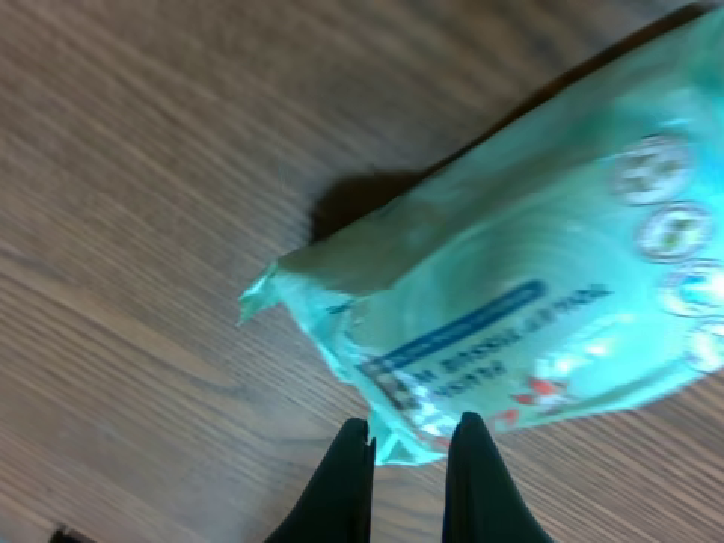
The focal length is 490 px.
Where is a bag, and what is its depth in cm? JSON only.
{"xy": [610, 257], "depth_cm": 9.8}
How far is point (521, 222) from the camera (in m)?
0.100
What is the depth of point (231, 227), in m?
0.153
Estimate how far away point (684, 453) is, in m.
0.148
